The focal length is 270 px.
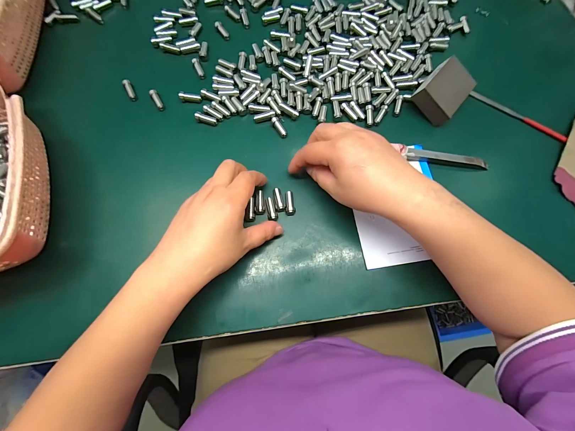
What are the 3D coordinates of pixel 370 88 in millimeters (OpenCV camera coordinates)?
(110, -168, 356)

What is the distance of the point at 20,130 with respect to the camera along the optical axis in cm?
24.9

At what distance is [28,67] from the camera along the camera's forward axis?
347 millimetres

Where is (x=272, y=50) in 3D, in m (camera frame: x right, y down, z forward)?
(-0.021, -0.228, 0.372)

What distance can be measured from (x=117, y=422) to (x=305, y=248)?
219mm

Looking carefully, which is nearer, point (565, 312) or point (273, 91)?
point (565, 312)

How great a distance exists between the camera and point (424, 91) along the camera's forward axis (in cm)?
32.7

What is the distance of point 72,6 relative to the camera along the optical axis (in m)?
0.381

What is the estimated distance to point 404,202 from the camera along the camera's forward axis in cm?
22.9

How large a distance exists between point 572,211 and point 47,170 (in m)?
0.613

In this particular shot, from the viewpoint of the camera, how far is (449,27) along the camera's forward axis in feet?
1.300

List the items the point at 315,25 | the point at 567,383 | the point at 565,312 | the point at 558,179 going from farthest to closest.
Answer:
the point at 315,25
the point at 558,179
the point at 565,312
the point at 567,383

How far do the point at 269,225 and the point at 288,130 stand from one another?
0.136 meters

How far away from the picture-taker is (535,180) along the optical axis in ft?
1.115

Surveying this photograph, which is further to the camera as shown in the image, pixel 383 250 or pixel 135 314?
pixel 383 250

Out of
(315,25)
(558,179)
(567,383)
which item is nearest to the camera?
(567,383)

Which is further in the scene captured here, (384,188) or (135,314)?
(384,188)

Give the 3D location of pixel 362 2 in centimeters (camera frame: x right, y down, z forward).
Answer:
(11.4, -32.3, 40.7)

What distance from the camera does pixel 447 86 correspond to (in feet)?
1.073

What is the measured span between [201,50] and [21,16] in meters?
0.217

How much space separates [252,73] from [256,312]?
30.0 centimetres

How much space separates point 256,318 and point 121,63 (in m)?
0.383

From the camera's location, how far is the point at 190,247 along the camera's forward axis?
22.1 centimetres
